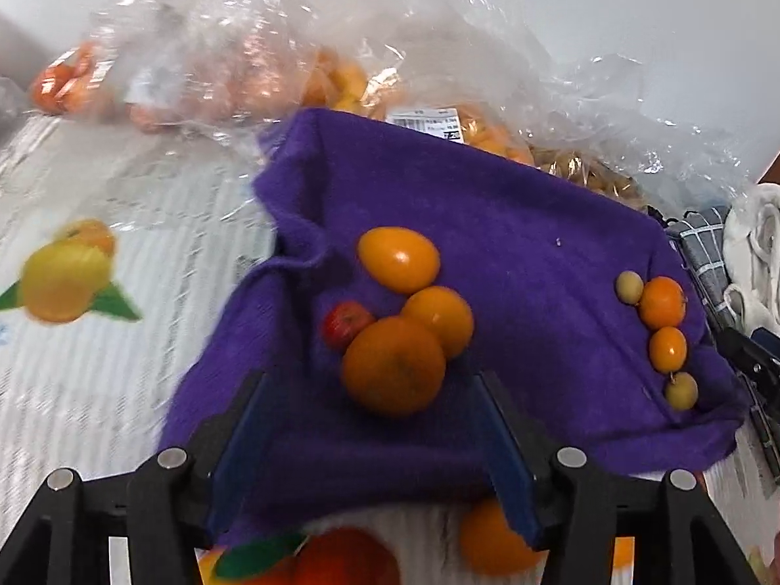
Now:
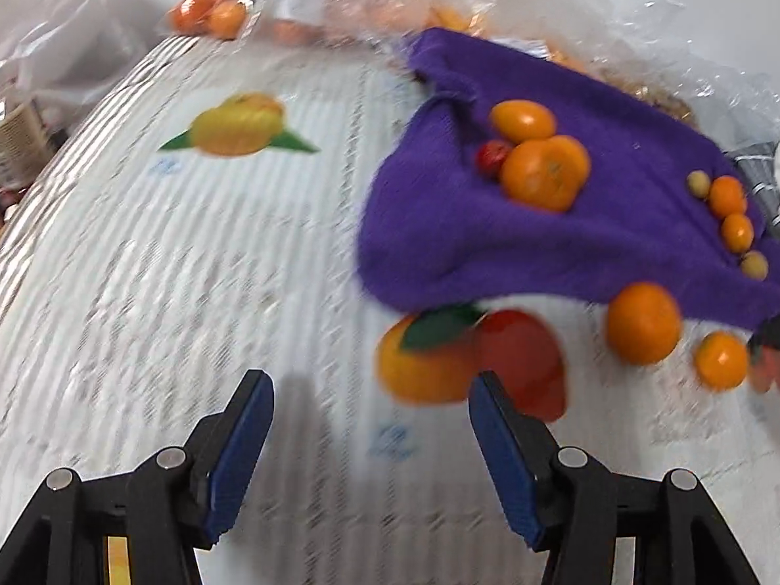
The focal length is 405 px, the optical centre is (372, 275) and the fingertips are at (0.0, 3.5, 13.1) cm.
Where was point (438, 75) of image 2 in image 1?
[280, 218]
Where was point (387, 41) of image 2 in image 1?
[253, 128]
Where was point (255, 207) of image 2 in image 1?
[73, 400]
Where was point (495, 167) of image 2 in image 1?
[340, 346]
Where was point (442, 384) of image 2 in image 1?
out of view
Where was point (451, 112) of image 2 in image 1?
[281, 282]
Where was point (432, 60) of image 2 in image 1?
[282, 184]
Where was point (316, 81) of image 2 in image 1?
[160, 196]
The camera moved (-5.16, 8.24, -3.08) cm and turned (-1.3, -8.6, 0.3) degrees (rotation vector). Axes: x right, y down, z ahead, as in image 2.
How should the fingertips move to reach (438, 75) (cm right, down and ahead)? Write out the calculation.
In image 1: (280, 218)
Lens distortion: too large to triangulate
Estimated depth ≈ 20.5 cm
Right of the camera ≈ 3.7 cm
Down from the camera ≈ -11.2 cm
From the fingertips = (right, down, depth) - fingertips = (3.7, -11.2, 20.5) - (0.0, 3.5, 13.1) = (3.7, -14.7, 7.4) cm
Between the fingers? no
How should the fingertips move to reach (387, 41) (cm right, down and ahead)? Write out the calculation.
In image 1: (253, 128)
Lens distortion: too large to triangulate
Estimated depth ≈ 26.2 cm
Right of the camera ≈ 1.1 cm
Down from the camera ≈ -17.2 cm
From the fingertips = (right, down, depth) - fingertips = (1.1, -17.2, 26.2) - (0.0, 3.5, 13.1) = (1.1, -20.7, 13.1) cm
Between the fingers? no
